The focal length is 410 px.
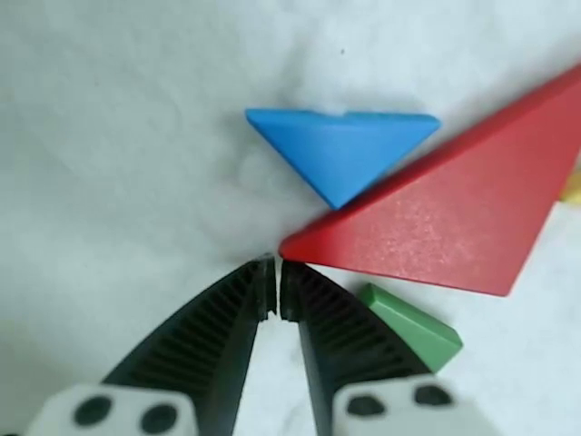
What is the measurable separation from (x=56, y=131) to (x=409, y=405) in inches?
4.17

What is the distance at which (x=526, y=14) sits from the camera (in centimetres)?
9.9

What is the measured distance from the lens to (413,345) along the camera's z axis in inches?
4.95

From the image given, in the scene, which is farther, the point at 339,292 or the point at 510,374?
the point at 510,374

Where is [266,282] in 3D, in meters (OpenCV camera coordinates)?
(-0.009, 0.018, 0.116)

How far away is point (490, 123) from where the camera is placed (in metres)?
0.106

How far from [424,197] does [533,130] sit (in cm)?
3.0

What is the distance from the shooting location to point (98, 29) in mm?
98

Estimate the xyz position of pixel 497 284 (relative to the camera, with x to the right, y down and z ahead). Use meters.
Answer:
(0.057, 0.019, 0.119)

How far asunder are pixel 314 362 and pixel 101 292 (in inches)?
2.90

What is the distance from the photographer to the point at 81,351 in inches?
5.30

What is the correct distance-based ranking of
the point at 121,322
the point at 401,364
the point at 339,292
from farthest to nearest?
1. the point at 121,322
2. the point at 339,292
3. the point at 401,364

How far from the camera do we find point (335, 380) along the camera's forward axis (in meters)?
0.085

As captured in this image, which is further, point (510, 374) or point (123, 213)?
point (510, 374)

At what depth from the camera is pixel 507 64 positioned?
0.340 feet

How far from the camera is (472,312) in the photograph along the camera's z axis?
0.133m

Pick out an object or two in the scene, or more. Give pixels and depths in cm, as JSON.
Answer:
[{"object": "red triangle", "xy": [427, 227], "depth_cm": 11.2}]

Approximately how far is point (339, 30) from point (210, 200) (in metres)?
0.056
